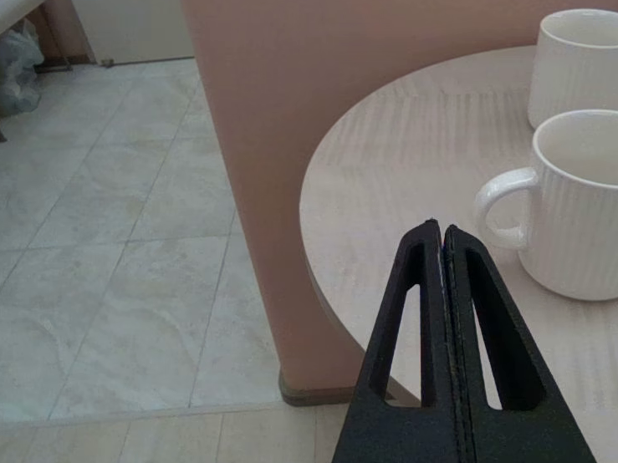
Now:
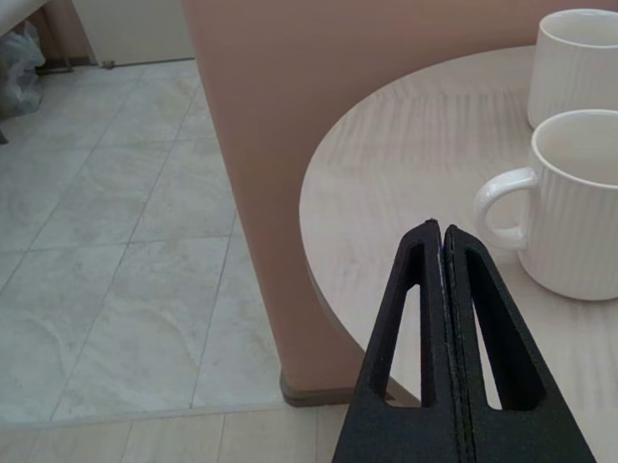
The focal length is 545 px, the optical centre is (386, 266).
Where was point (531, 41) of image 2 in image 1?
[532, 41]
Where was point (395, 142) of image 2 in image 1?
[395, 141]
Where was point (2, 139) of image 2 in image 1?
[1, 138]
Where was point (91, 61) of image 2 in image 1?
[90, 59]
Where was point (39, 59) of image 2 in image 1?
[38, 57]
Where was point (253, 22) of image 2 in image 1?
[253, 20]
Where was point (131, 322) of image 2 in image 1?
[130, 321]
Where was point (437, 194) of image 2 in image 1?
[438, 194]
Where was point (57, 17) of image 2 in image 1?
[56, 16]
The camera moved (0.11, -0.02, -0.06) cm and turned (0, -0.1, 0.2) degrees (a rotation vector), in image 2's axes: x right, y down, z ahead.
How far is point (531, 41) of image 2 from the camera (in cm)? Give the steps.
In image 1: (532, 41)
Lens distortion: small
Corrected for the turn = (532, 41) rotated by (0, 0.1, -0.2) degrees = (532, 40)
Shift in x = 532 − 531 = 1 px, too small to triangulate
Depth by eye ≈ 65.4 cm
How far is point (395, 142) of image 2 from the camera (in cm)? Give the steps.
In image 1: (395, 141)
Lens distortion: small
Corrected for the turn = (395, 141) rotated by (0, 0.1, -0.2) degrees = (396, 141)
Shift in x = 396 − 395 = 1 px, too small to triangulate
Depth by eye ≈ 50.1 cm
